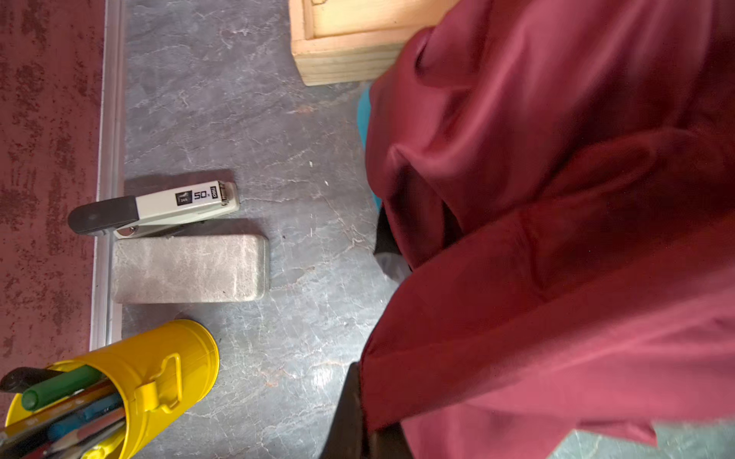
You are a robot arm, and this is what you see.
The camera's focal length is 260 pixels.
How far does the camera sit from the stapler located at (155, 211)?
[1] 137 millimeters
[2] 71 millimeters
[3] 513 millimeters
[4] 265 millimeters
4
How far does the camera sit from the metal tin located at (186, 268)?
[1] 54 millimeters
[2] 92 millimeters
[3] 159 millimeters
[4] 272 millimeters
4
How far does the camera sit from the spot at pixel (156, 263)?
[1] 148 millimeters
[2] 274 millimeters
2
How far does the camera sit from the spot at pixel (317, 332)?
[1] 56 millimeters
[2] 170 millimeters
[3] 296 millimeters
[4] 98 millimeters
3
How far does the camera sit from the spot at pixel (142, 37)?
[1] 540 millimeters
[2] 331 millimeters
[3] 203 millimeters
2
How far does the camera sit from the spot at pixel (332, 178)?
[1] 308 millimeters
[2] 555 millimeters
1
